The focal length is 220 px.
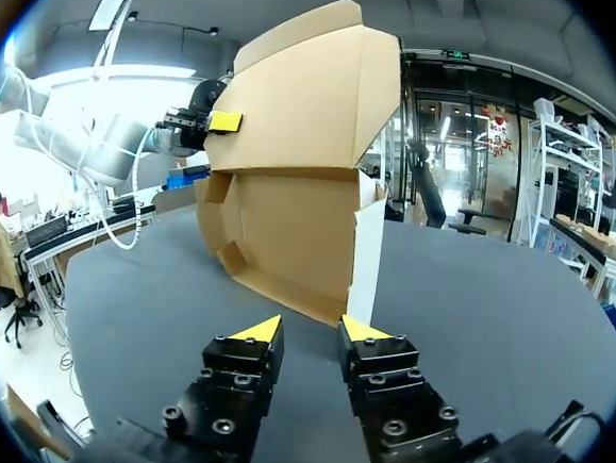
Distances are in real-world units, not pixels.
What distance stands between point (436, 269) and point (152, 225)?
31.06 inches

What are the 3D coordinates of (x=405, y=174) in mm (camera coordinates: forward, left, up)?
(2405, -1148, 687)

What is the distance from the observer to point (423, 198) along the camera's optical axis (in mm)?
1255

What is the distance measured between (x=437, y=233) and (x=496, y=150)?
9.427 ft

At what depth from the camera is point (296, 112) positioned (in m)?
0.173

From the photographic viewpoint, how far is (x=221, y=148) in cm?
24.2

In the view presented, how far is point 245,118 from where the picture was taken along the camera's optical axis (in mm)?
215

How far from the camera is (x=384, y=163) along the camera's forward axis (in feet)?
7.910

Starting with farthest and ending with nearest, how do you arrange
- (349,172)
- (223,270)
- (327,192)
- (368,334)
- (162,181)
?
(162,181), (223,270), (327,192), (349,172), (368,334)

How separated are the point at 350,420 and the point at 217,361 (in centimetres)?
10.7

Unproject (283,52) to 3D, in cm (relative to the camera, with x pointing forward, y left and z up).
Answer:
(18.1, 2.7, 19.0)

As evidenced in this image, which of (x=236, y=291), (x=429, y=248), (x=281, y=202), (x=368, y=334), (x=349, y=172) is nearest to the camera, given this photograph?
(x=368, y=334)

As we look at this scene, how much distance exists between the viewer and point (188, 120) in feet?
0.814

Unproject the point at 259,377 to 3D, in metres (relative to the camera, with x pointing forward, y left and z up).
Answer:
(0.068, 0.018, -0.053)

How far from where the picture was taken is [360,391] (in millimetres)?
64

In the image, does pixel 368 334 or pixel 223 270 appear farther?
pixel 223 270

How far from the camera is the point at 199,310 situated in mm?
232

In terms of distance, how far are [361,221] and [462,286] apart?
0.239 metres

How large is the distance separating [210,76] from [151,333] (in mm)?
4113

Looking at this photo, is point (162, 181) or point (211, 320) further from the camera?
point (162, 181)

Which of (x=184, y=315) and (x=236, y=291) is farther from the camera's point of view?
(x=236, y=291)

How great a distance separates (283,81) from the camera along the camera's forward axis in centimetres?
18.1

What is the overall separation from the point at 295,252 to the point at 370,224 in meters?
0.133
